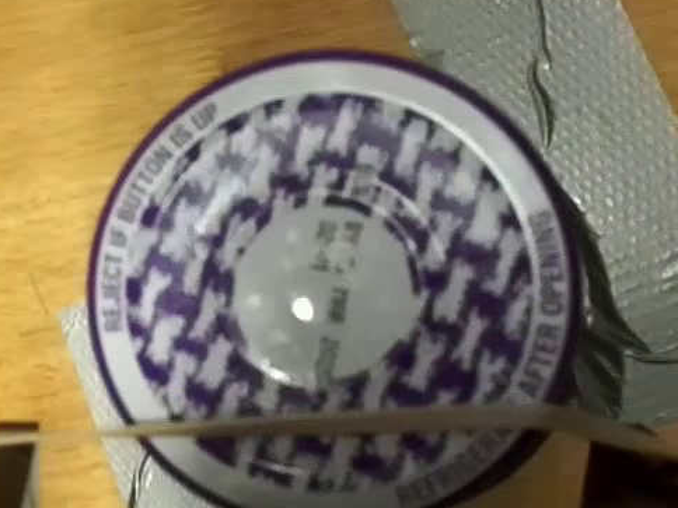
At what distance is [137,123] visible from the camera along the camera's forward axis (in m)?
0.286

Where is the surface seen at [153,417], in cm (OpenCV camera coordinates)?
(-2.6, 2.3, 14.4)

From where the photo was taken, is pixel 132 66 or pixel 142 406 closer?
pixel 142 406

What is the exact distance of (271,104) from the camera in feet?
0.470

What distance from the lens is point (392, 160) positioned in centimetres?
14.3

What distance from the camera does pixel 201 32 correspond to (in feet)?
0.941

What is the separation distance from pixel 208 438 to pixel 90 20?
182 millimetres

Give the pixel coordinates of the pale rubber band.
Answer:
[342,424]

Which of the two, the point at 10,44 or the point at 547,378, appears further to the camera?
the point at 10,44

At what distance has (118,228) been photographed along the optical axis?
5.68 inches

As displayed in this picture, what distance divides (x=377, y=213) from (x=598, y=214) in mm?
145

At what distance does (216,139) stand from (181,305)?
2.4 cm

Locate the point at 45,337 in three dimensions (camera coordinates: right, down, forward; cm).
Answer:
(-8.3, 2.4, 28.4)

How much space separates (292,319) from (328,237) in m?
0.012

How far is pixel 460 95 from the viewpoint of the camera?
142mm

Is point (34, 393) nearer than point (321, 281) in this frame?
No

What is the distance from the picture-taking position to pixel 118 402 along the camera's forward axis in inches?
5.69

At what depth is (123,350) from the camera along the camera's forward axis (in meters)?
0.144
